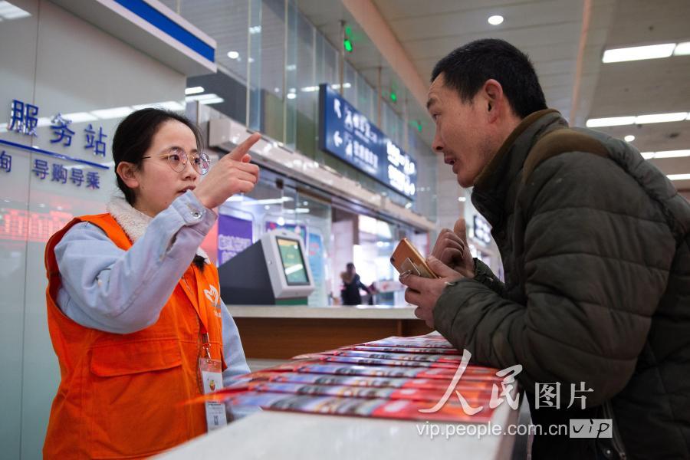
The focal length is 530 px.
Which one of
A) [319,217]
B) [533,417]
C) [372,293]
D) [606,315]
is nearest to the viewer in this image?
[606,315]

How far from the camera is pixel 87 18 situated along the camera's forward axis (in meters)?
3.43

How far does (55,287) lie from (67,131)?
2318 millimetres

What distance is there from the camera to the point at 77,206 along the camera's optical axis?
3.29 m

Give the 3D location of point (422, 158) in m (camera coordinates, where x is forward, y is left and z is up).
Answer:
(13.51, -1.98, 1.82)

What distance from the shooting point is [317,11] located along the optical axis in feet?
23.5

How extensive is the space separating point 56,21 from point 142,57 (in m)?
0.72

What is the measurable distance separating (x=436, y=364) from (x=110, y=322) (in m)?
0.73

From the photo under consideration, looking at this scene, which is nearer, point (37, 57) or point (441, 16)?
point (37, 57)

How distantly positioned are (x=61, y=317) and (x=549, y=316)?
1087 millimetres

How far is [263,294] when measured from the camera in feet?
10.5

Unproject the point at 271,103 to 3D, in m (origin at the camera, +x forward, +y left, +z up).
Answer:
(6.33, 0.87, 1.50)

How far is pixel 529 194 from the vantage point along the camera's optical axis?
90 cm

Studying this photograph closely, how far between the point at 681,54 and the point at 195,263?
669 centimetres

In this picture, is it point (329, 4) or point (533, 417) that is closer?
point (533, 417)

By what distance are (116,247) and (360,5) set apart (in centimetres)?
675

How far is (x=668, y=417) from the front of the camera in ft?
2.75

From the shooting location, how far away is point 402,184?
32.2 ft

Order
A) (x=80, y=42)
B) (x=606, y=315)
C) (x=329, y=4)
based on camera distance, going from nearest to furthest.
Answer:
(x=606, y=315) → (x=80, y=42) → (x=329, y=4)

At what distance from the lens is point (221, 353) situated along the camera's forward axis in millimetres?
1489

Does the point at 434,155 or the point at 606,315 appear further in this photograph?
the point at 434,155

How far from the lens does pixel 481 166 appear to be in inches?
48.9

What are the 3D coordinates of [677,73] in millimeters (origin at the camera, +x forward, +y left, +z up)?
(6477, -4047, 1909)
